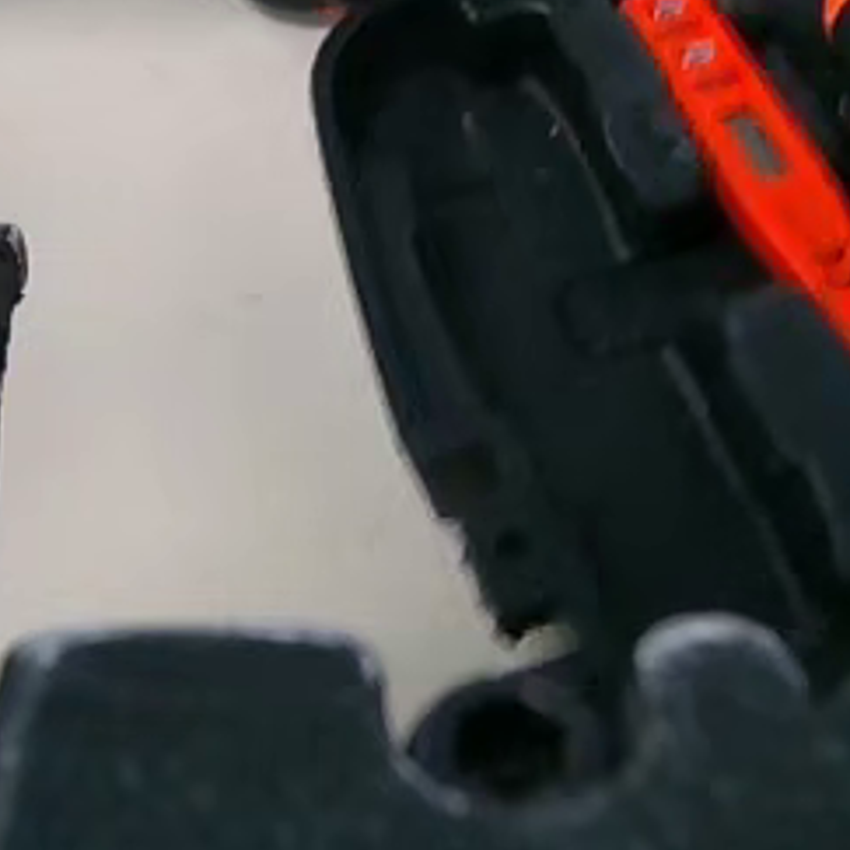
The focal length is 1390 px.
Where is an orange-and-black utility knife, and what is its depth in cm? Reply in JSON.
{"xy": [774, 183], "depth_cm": 24.0}
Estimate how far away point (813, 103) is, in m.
0.260
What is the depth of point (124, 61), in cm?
30.4
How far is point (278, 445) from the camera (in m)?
0.238
